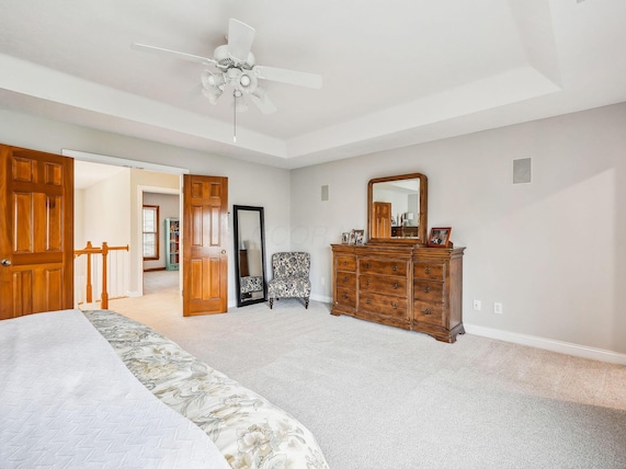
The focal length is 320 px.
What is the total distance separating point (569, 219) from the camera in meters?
3.19

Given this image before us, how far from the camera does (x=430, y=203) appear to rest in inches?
166

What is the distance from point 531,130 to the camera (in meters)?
3.42

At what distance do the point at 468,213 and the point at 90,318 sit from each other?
3.88 metres

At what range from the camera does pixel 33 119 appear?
3.46 meters

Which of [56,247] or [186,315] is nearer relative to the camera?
[56,247]

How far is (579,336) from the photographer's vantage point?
3.14 metres

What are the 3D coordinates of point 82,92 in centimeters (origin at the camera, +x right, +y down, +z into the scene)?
(-222, -137, 316)

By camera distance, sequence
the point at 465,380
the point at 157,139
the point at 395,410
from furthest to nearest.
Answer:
the point at 157,139 > the point at 465,380 > the point at 395,410

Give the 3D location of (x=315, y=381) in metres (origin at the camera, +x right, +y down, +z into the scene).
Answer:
(0.02, 1.21, 2.64)

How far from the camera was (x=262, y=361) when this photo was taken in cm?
306

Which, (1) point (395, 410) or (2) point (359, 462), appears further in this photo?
(1) point (395, 410)

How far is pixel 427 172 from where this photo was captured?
4.26 m

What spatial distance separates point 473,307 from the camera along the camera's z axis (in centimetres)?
386

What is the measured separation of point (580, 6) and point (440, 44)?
0.90 metres

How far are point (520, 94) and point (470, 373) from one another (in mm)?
2540

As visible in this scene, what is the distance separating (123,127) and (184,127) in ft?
2.16

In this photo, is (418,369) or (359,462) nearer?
(359,462)

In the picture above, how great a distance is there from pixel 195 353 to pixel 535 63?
13.3 ft

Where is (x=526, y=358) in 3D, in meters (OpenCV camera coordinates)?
(2.08, 1.21, 3.08)

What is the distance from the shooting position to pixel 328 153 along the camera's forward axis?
15.9 feet

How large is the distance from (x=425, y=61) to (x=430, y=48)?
0.66 ft

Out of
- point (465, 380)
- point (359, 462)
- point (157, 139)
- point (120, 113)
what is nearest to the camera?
point (359, 462)
